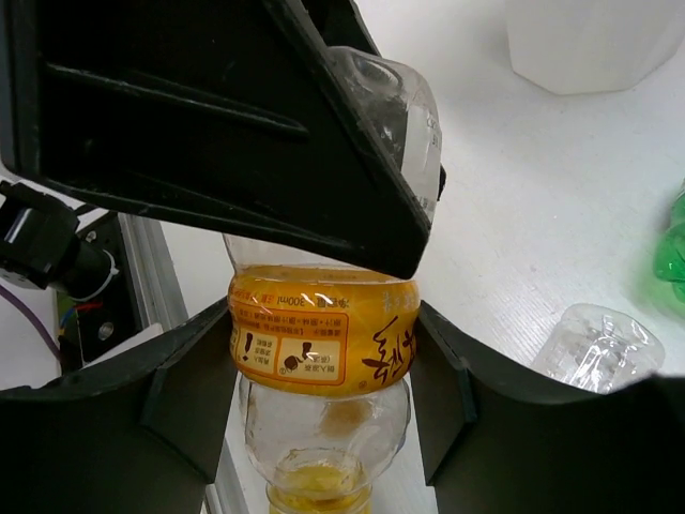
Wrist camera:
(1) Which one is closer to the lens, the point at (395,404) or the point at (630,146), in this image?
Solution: the point at (395,404)
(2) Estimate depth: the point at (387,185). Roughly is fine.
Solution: 96 millimetres
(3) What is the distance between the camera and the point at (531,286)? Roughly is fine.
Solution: 353 millimetres
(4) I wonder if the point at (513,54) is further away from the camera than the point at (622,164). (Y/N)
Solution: Y
